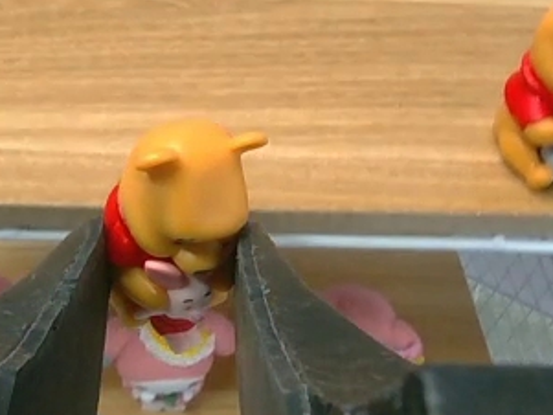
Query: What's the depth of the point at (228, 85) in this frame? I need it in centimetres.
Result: Approx. 21.1cm
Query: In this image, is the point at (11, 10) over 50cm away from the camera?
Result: No
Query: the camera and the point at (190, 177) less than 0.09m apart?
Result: No
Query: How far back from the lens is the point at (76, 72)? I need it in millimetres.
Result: Approx. 205mm
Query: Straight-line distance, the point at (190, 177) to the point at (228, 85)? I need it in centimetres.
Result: Approx. 9.4cm
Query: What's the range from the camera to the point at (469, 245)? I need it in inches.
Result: Approx. 7.9in
